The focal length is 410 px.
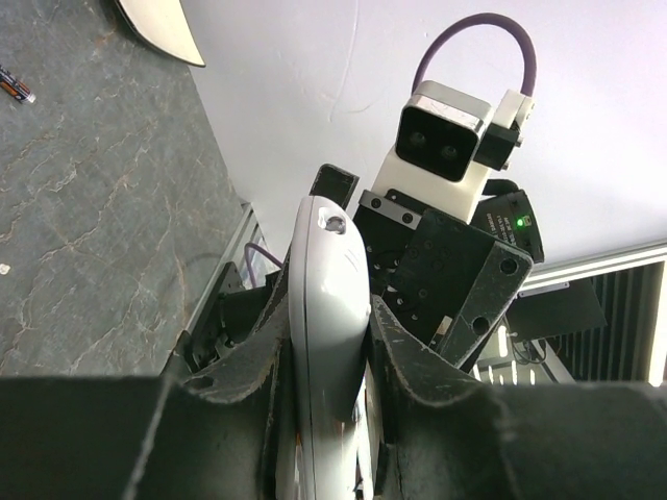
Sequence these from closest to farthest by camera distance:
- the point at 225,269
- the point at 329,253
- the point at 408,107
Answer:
the point at 329,253 < the point at 408,107 < the point at 225,269

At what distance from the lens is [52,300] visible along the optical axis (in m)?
0.263

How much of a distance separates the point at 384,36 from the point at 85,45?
0.431 m

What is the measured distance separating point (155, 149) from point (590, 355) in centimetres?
412.7

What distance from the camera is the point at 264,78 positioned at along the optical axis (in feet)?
2.144

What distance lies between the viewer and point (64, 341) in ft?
0.870

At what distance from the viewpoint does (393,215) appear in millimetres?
230

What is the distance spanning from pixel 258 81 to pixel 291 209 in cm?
22.9

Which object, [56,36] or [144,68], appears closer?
[56,36]

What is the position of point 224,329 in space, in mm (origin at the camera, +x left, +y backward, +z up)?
(137, -483, -93)

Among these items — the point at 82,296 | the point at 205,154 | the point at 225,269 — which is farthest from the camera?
the point at 205,154

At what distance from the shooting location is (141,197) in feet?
1.301

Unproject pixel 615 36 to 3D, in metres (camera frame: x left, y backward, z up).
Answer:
(-0.437, -0.641, 0.339)

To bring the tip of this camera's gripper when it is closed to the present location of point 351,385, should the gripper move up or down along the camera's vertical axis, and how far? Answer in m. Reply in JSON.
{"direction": "down", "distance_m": 0.018}

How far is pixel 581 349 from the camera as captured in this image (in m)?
3.805

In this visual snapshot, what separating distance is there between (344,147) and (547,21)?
372mm

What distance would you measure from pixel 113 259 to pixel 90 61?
0.603 feet

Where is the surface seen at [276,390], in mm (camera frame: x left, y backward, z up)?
(13, -82, -28)

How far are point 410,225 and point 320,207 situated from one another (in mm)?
120

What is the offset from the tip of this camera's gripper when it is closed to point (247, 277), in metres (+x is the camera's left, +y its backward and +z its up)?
(0.145, -0.503, -0.023)

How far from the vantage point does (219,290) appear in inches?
20.19

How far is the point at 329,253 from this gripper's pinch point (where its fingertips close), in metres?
0.049

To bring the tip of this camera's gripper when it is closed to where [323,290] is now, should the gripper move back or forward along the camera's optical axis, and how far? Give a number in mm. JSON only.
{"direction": "back", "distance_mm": 50}

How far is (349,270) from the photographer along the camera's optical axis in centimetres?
10.5

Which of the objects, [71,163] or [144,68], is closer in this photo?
[71,163]

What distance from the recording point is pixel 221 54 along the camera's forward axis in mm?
633

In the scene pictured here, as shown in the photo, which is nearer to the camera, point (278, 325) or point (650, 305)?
point (278, 325)
